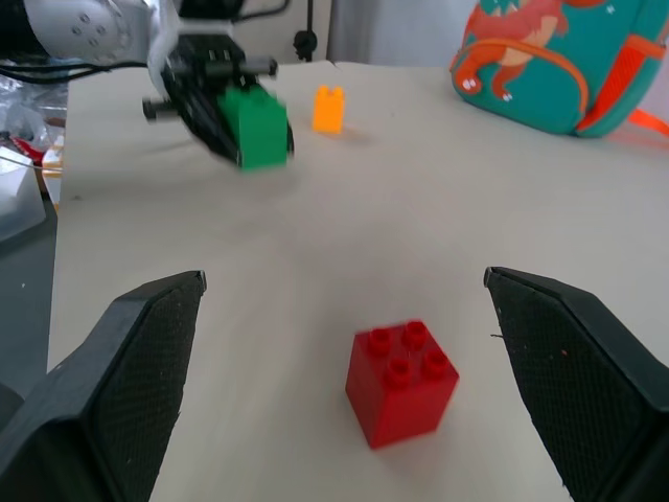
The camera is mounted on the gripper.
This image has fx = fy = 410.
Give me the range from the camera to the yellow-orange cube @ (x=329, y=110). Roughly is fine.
~44 cm
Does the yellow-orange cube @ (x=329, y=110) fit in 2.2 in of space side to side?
yes
